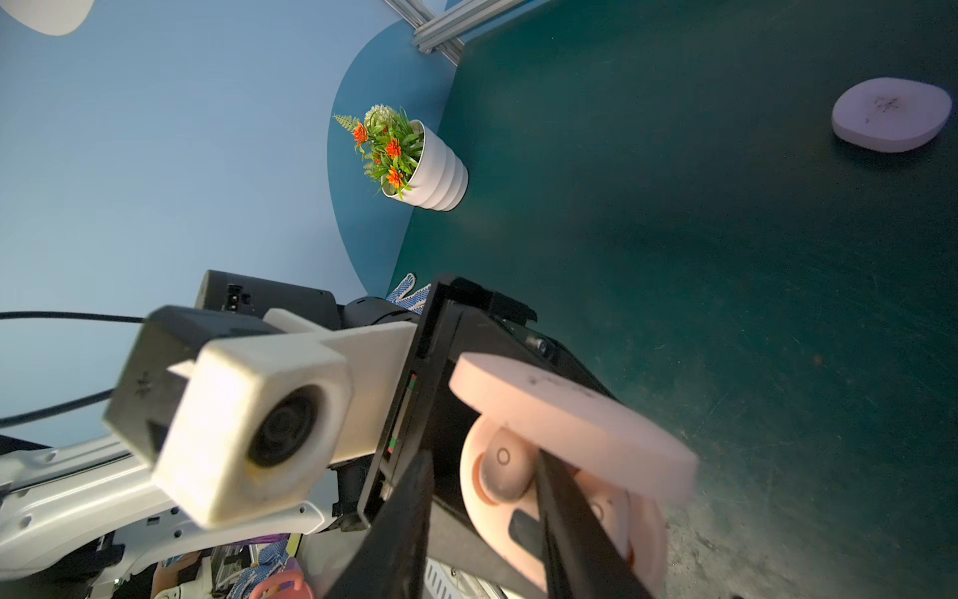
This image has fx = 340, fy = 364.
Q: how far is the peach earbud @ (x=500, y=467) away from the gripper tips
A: About 0.7 cm.
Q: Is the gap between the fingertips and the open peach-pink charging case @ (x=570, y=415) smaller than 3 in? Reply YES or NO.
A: YES.
